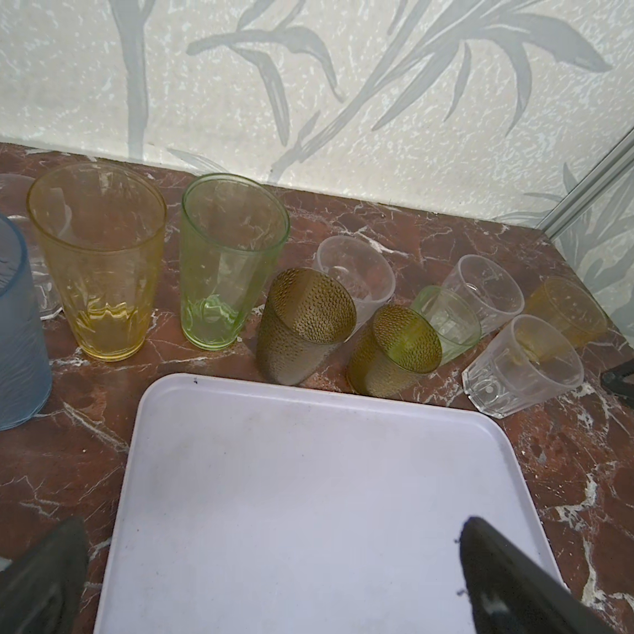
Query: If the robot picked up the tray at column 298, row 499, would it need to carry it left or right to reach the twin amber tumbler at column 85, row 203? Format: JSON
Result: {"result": "left"}
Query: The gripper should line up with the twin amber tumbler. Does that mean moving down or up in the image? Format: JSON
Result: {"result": "up"}
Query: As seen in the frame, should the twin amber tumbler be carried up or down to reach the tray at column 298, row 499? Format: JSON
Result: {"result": "down"}
